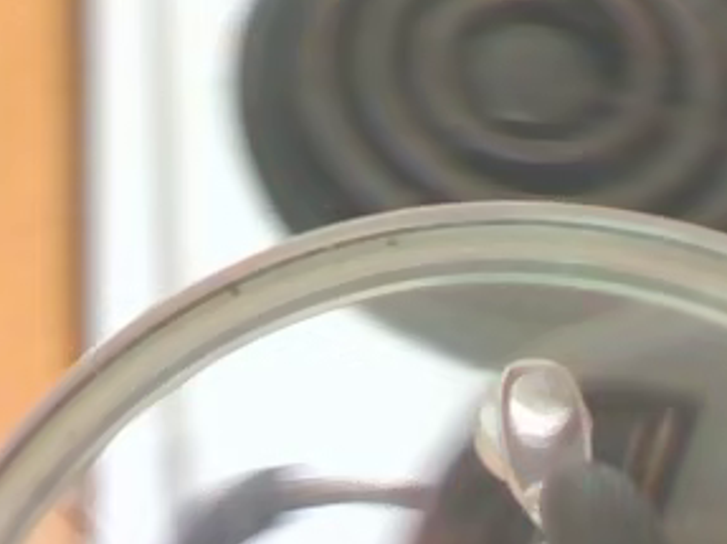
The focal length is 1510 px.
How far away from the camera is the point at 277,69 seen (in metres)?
0.457

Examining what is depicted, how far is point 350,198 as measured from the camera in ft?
1.447

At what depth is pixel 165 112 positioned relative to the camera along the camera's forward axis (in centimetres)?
45.7

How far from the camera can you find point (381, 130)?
0.444 meters

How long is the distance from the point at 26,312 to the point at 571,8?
0.627ft

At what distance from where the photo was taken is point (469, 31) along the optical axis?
1.525 ft

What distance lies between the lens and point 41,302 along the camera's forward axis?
0.424m

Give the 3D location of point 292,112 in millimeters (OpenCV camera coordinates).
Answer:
(-21, -48, 450)

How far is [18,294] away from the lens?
424 millimetres

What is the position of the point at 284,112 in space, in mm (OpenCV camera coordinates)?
(-23, -48, 451)

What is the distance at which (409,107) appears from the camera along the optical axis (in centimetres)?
45.0

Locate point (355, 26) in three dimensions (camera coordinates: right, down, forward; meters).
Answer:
(-0.002, -0.075, 0.460)

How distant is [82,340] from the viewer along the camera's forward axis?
0.426 m

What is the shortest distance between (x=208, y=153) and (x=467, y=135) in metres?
0.077
